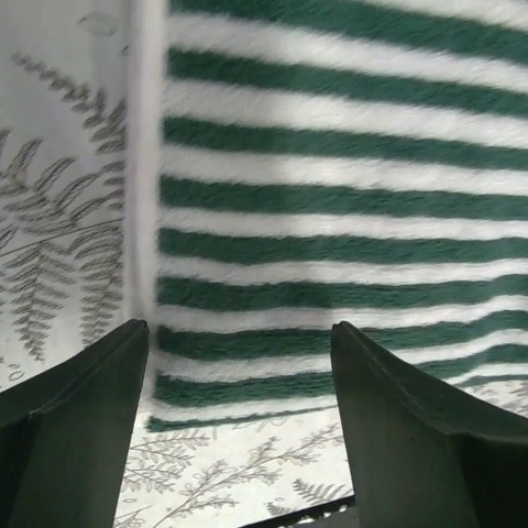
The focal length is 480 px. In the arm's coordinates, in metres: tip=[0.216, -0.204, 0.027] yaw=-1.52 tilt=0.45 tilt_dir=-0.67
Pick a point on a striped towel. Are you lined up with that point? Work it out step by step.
Striped towel: pixel (414, 140)
Where the gripper would land: (220, 294)
Offset right in the picture ≈ 0.069 m
Offset up in the picture ≈ 0.050 m
Picture right, in the arm's axes = (cos(yaw), sin(yaw)) = (cos(-1.52), sin(-1.52)) = (0.051, -0.999)
Picture up, in the arm's axes = (-sin(yaw), cos(yaw)) = (0.999, 0.051)
Move = offset right × picture right + offset up × picture up = 0.069 × (0.051, -0.999) + 0.050 × (0.999, 0.051) = (0.053, -0.066) m
Goal = tip + move = (0.216, -0.204) + (0.053, -0.066) = (0.269, -0.270) m
Distance to move = √(0.053² + (-0.066)²) = 0.085 m
Lined up (within 0.02 m)? 0.085 ≥ 0.02, so no
